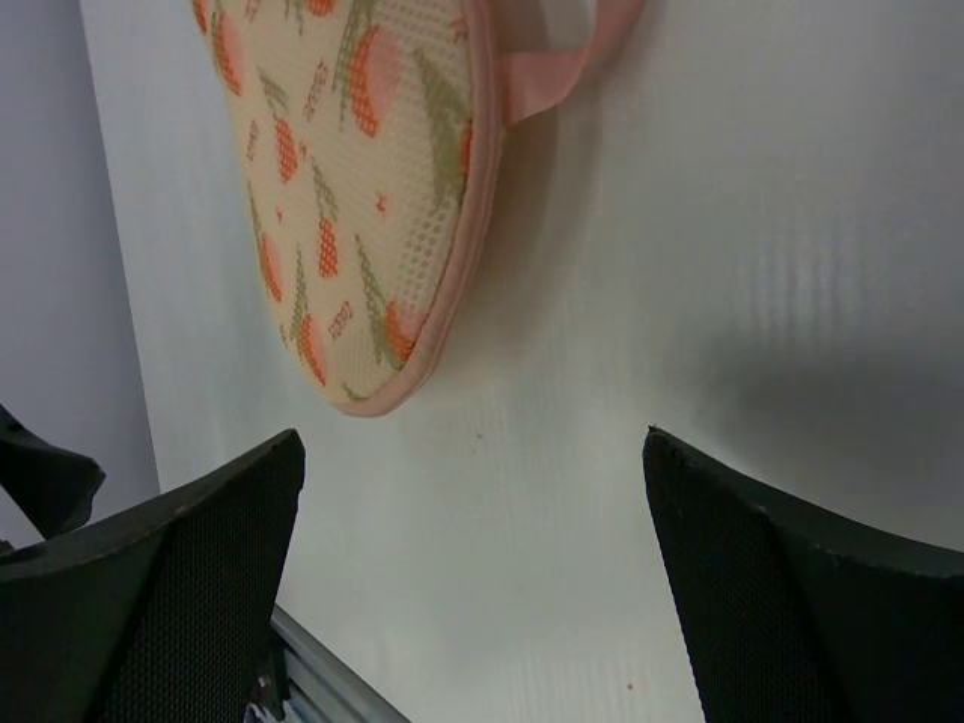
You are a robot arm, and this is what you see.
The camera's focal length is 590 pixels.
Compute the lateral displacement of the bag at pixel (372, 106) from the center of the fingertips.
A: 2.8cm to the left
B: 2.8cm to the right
A
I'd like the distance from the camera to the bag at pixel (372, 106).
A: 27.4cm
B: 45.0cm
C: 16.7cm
C
